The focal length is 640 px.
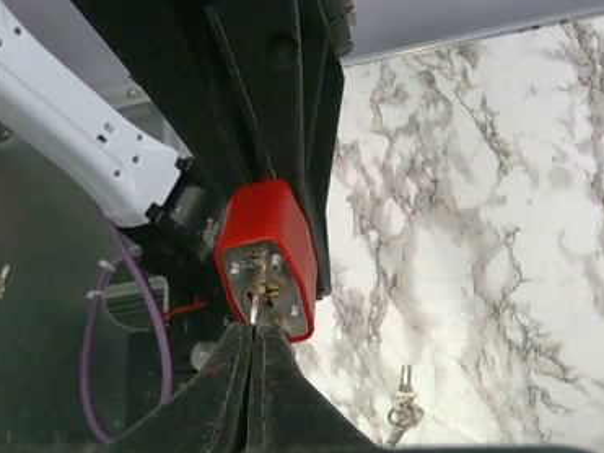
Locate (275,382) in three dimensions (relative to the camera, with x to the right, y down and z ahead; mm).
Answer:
(-4, 25, 103)

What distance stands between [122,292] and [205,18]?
51.0 cm

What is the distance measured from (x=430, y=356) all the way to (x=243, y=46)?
0.436 m

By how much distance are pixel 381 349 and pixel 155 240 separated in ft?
0.706

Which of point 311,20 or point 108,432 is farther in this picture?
point 108,432

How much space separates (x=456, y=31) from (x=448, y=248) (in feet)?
1.037

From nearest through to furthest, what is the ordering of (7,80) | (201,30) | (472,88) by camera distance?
(201,30) → (7,80) → (472,88)

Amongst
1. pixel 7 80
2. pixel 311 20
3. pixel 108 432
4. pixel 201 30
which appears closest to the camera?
pixel 201 30

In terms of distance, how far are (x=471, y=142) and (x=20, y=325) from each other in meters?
0.492

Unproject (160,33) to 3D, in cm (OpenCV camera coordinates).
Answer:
(-3.4, -4.6, 15.2)

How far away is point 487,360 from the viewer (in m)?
0.535

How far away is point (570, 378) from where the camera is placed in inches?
20.29

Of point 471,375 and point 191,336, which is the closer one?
point 471,375

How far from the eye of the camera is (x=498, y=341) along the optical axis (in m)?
0.542

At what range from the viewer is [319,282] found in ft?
0.635

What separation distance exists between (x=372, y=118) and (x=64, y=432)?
0.439m

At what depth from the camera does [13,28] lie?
414 millimetres

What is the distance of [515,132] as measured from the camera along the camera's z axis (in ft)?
2.141

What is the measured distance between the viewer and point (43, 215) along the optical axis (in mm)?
703

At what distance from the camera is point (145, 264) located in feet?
1.773

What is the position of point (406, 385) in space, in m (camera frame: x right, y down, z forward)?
(0.087, 0.134, 0.536)

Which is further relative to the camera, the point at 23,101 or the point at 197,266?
the point at 197,266

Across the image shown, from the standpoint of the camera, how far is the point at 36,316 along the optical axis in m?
0.635
